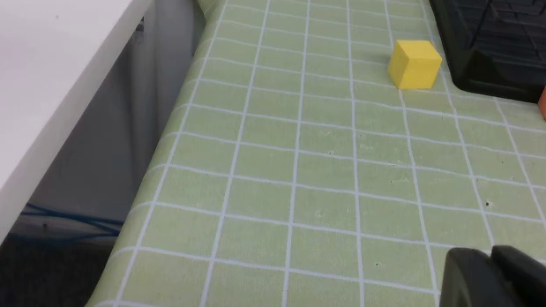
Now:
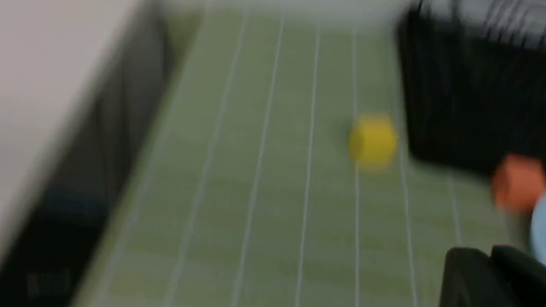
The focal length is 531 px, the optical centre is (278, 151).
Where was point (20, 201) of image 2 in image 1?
[67, 118]
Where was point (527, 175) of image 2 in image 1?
out of view
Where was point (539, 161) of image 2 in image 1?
out of view
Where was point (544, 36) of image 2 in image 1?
out of view
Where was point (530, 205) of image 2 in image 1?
out of view
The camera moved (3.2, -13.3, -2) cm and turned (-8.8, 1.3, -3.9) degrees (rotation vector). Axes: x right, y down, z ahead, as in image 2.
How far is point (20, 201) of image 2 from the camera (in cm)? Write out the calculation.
Same point in image 1: (67, 118)
Lens distortion: small
Without the rotation = (67, 118) rotated by (8.8, -1.3, 3.9) degrees = (53, 19)
Parallax in y = 19 − 201 = -182 px
Pixels from centre = 19 − 151 = -132 px
Depth = (focal length × move down − pixels from centre × move ahead) ÷ parallax = (531 × (-13.3) − (-132) × (-2)) ÷ (-182) = (-7062.3 − 264) ÷ (-182) = -7326.3 ÷ (-182) = 40.3 cm
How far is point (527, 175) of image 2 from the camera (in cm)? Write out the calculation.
Same point in image 1: out of view, so can't triangulate
Estimated depth ≈ 51.4 cm
